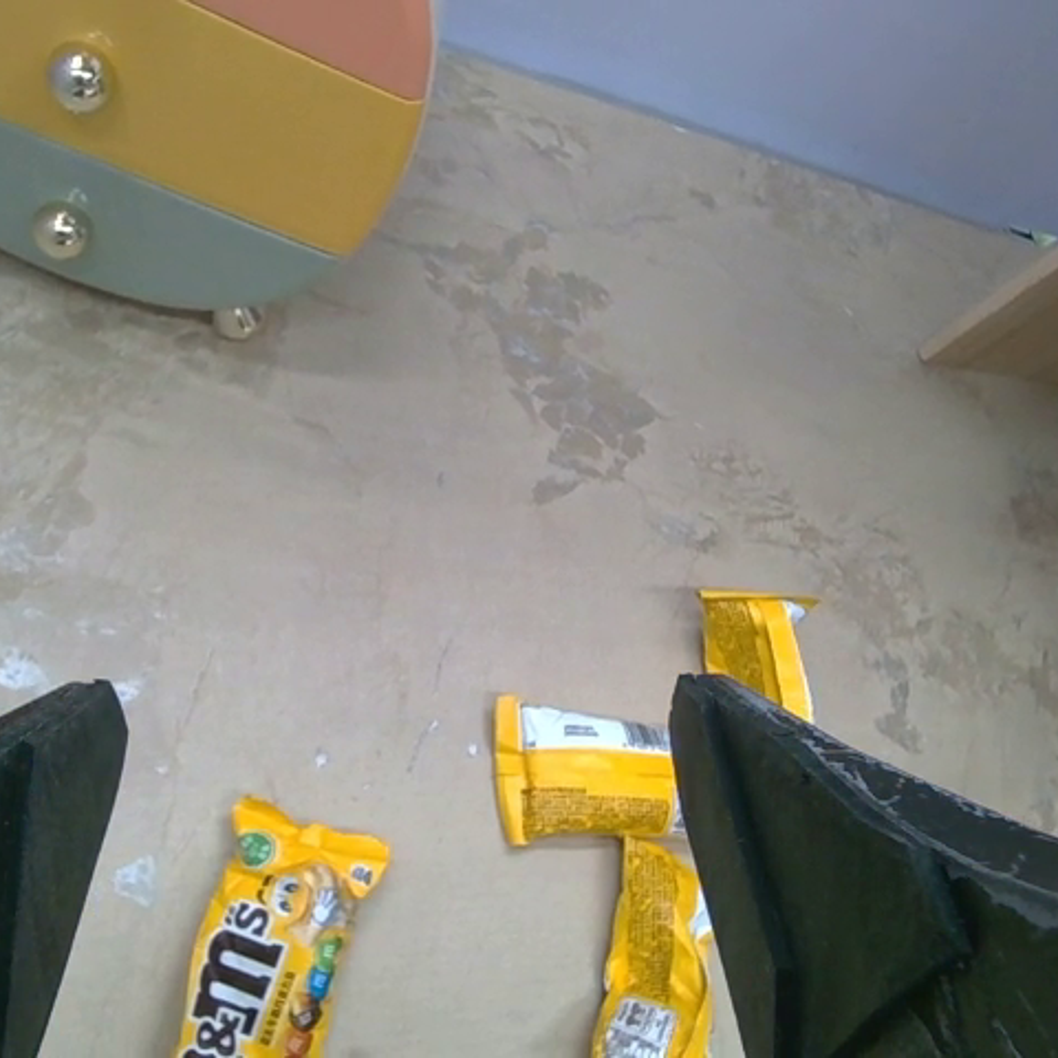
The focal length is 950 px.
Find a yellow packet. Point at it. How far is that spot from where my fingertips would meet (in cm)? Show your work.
Where the fingertips would meet: at (398, 698), depth ≈ 14.8 cm
Yellow packet: at (300, 871), depth ≈ 35.1 cm
Forward = object depth − fingertip depth = 35.1 − 14.8 = 20.3 cm
Right of the fingertips ≈ -4.7 cm
Down from the fingertips ≈ 9.9 cm
Straight-line distance = √(forward² + right² + down²) = √(20.3² + (-4.7)² + 9.9²) = 23.1 cm
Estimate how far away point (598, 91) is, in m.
0.688
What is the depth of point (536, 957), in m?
0.397
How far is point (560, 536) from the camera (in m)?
0.496
